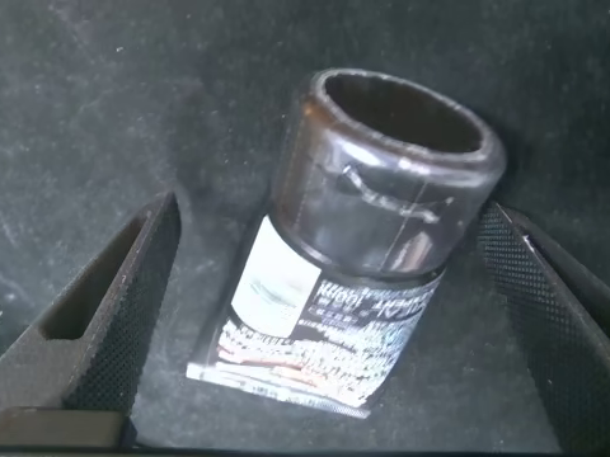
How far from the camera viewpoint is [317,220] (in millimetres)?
89

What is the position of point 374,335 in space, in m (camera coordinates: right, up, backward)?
(0.018, -0.028, -0.107)

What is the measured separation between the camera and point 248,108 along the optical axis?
0.380 ft

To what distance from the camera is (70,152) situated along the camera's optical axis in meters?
0.13

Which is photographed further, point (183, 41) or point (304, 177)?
point (183, 41)

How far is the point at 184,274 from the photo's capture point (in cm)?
14.4

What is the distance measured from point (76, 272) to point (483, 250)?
141mm

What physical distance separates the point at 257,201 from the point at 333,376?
57 mm

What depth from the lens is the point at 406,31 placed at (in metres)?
0.10

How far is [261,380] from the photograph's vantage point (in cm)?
12.7

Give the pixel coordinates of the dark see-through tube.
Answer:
[365,240]

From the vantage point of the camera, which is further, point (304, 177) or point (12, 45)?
point (12, 45)

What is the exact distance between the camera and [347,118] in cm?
8.1

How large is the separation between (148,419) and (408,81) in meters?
0.17

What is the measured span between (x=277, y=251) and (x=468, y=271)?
7.3 cm

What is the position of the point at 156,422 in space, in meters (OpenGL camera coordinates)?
(-0.067, -0.087, -0.182)

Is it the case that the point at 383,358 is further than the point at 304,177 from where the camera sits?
Yes

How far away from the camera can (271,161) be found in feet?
0.40
